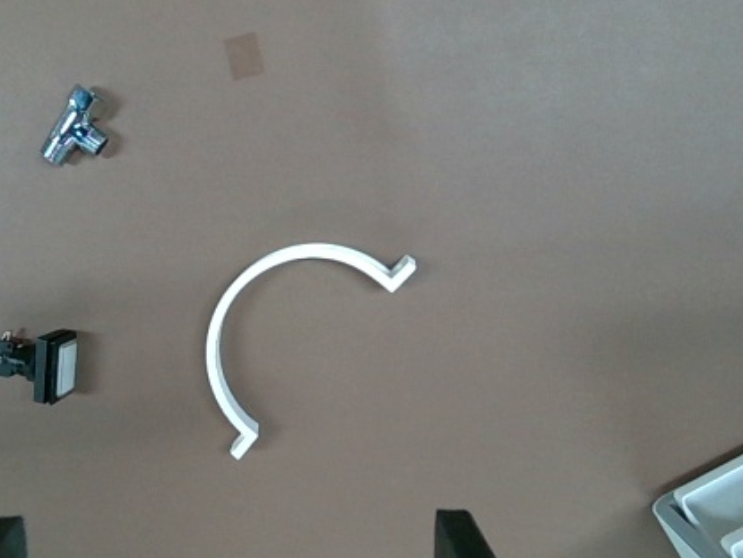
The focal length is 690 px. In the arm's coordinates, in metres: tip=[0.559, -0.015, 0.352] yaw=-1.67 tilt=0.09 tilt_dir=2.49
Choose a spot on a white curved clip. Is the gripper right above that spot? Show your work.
White curved clip: at (389, 277)
Spot straight below the gripper: (286, 272)
Gap right in the picture ~ 0.073 m
Gap up in the picture ~ -0.001 m
Picture right, in the arm's axes = (cos(yaw), sin(yaw)) = (cos(-1.67), sin(-1.67)) = (-0.099, -0.995)
Picture up, in the arm's axes = (-sin(yaw), cos(yaw)) = (0.995, -0.099)
Move = gap right * picture right + gap up * picture up = 0.073 * (-0.099, -0.995) + (-0.001) * (0.995, -0.099) = (-0.008, -0.073) m
Target = tip + move = (0.559, -0.015) + (-0.008, -0.073) = (0.551, -0.088) m
Length of the move = sqrt((-0.008)**2 + (-0.073)**2) = 0.073 m
Lined up (within 0.02 m)? 0.073 >= 0.02, so no
